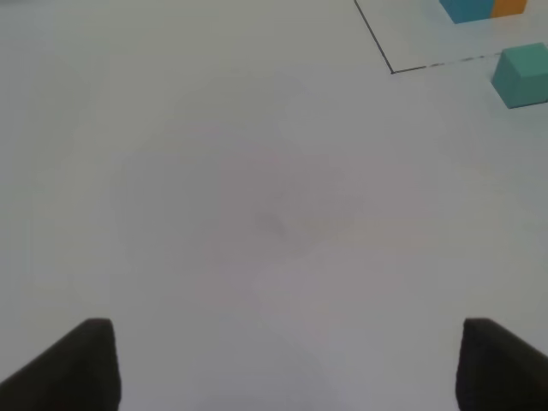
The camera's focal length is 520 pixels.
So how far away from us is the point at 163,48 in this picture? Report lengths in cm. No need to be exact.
56
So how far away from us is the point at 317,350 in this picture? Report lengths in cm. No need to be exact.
36
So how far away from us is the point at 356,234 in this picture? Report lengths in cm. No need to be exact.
41
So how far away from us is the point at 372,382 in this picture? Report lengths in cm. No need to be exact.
34
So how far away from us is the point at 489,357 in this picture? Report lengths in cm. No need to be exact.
11
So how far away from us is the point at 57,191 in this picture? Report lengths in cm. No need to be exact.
44
